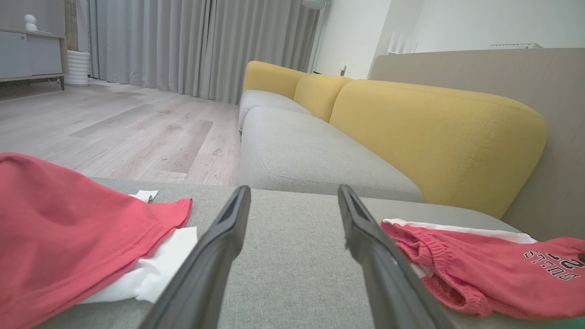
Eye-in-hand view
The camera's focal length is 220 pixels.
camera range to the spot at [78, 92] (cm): 214.2
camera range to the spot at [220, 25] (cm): 303.2
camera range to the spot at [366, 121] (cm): 120.0
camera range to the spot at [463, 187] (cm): 68.6
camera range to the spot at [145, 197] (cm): 28.7
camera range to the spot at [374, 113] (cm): 114.1
